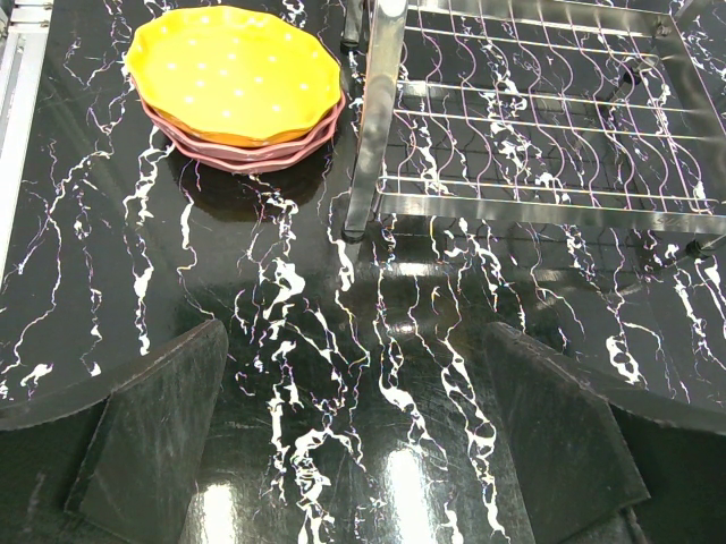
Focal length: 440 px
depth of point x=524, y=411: 4.6 in
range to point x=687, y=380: 16.2 in
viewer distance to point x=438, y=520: 13.3 in
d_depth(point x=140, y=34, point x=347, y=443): 2.2 in
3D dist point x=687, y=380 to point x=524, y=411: 15.7 in
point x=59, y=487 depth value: 2.6 in
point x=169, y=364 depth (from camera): 4.1 in
